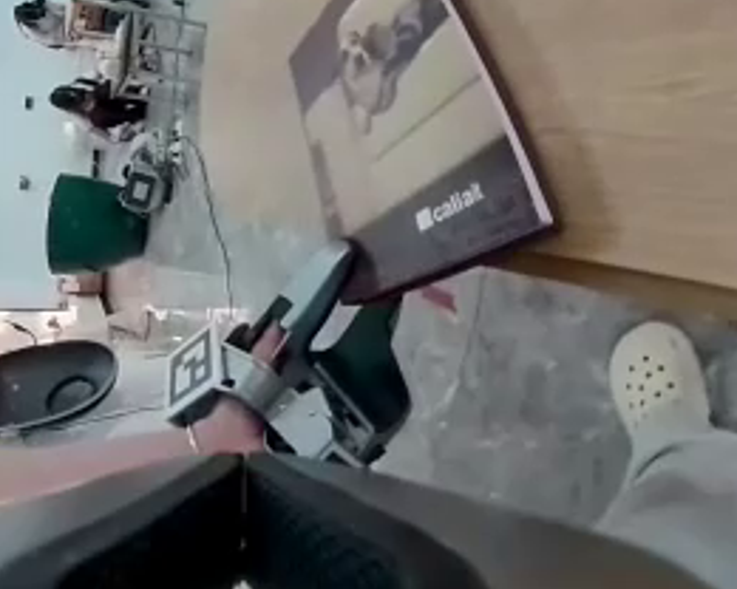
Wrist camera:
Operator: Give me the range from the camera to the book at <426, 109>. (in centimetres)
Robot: Around 26.8 cm.
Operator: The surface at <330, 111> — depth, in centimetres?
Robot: Around 34.2 cm.
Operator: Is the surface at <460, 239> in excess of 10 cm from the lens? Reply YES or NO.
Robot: YES.
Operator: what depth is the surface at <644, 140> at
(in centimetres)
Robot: Around 19.6 cm.
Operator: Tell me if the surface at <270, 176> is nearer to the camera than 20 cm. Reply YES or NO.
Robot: NO.
